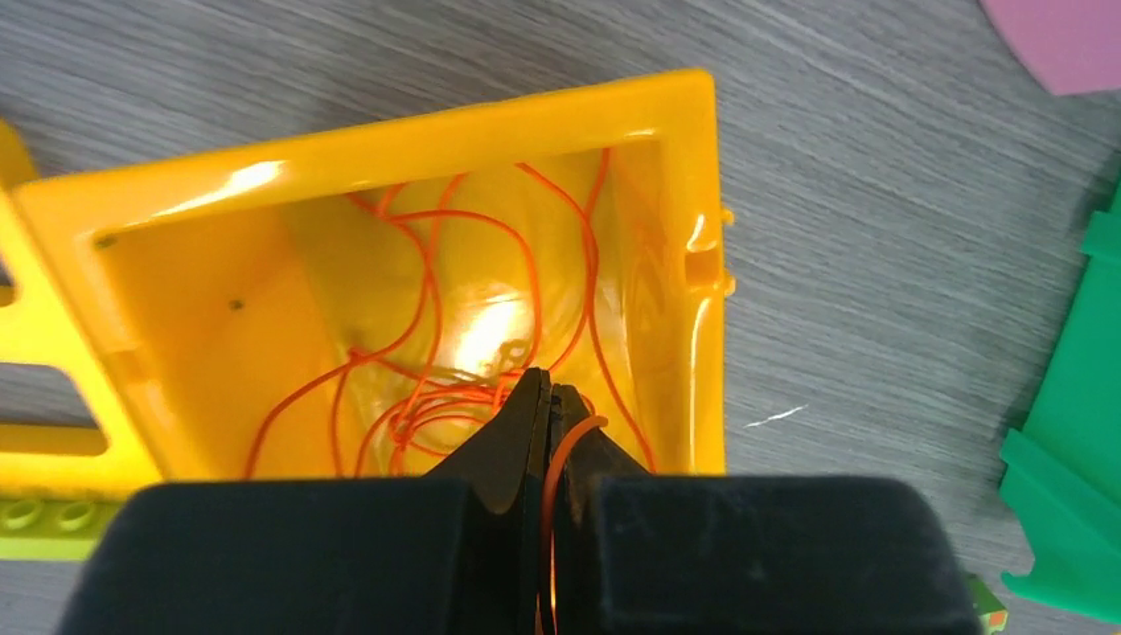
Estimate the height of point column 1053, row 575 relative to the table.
4.0 centimeters
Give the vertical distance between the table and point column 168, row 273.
6.4 centimeters
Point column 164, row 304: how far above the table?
6.8 centimeters
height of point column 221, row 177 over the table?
7.9 centimeters
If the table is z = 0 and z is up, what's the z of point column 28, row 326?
1.6 centimeters
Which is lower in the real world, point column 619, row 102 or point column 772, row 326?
point column 772, row 326
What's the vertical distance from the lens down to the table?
17.7 centimeters
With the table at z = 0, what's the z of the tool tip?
5.0 centimeters
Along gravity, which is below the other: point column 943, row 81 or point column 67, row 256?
point column 943, row 81
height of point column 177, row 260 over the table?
6.0 centimeters
